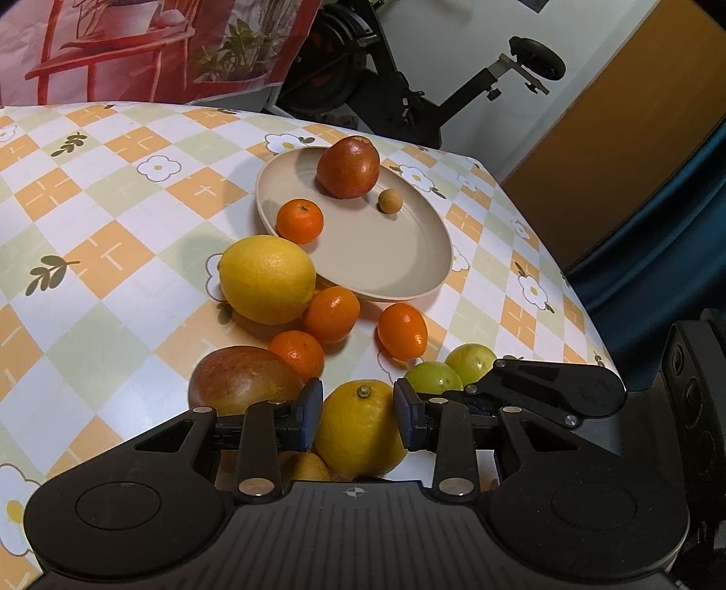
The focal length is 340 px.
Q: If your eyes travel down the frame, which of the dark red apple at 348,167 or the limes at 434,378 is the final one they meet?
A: the limes
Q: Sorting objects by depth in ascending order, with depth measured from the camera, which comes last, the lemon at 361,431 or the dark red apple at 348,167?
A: the dark red apple
